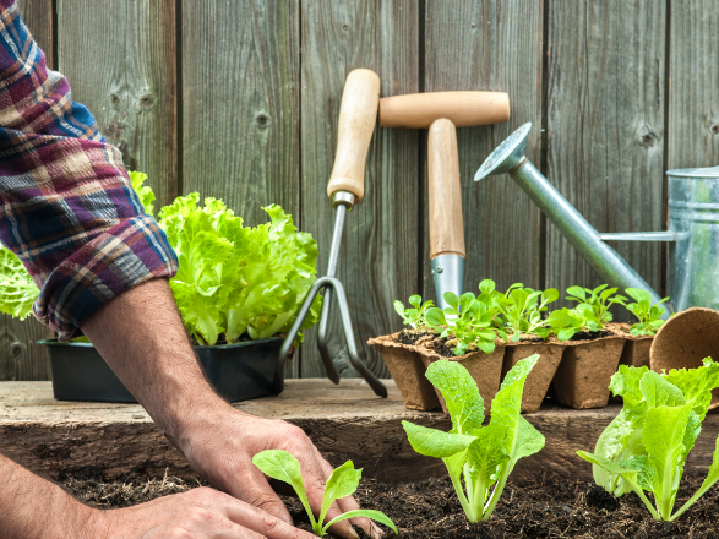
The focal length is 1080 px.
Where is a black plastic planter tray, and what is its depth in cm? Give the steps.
Pixel: (216, 364)
Edge pixels: (52, 374), (274, 369)
Size in the image = sqrt((274 - 52)^2 + (374 - 369)^2) = 222 px
Real size ≈ 21.1 cm
Depth = focal length * real size / size in the image = 1080 * 21.1 / 222 = 102.6 cm
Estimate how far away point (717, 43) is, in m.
1.179
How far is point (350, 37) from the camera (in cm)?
117.0
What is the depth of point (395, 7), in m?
1.166
